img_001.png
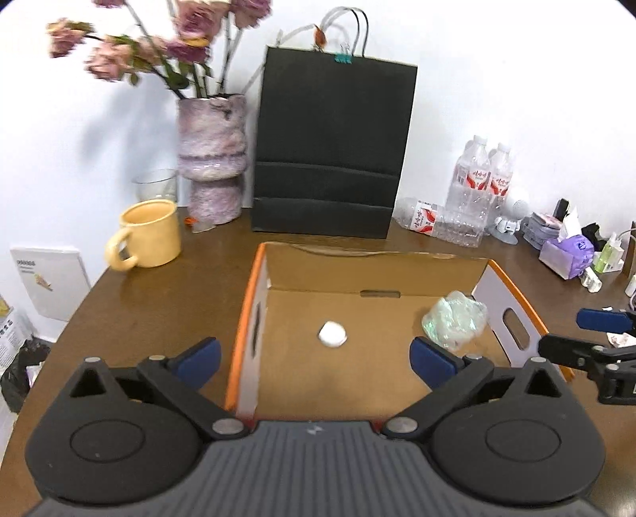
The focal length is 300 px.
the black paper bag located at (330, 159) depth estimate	48.0 cm
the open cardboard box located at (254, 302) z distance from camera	28.9 cm
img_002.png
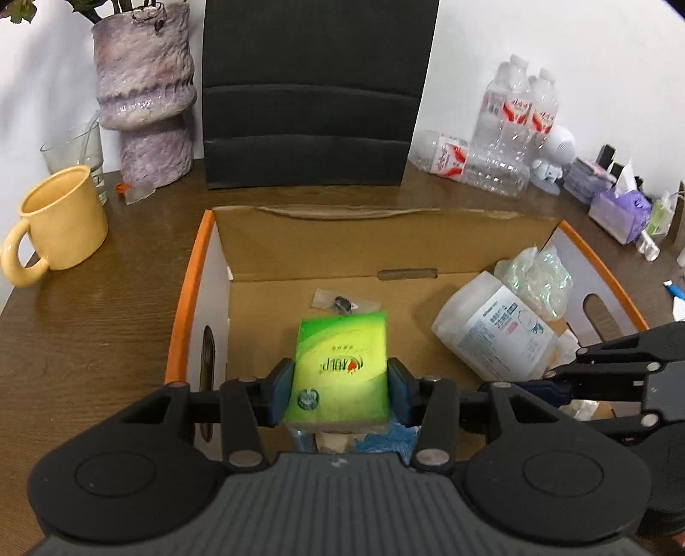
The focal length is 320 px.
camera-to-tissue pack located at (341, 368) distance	14.5 cm
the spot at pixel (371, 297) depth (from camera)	26.1 cm
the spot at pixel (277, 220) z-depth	22.4 cm
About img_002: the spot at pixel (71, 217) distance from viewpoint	22.3 cm
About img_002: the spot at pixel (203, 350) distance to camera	16.0 cm
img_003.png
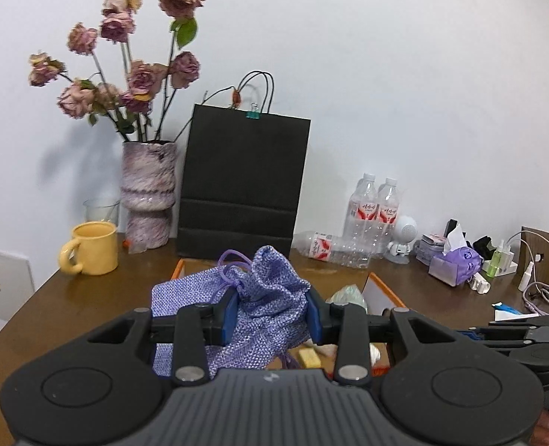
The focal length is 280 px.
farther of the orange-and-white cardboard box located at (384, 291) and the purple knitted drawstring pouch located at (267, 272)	The orange-and-white cardboard box
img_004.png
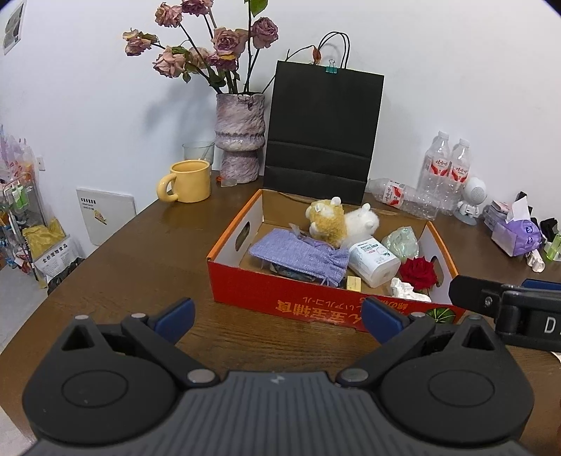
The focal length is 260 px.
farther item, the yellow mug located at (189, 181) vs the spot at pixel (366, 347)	The yellow mug located at (189, 181)
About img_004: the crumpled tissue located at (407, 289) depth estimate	33.2 cm
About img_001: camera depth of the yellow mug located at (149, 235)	38.8 cm
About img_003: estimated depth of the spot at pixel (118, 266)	49.8 cm
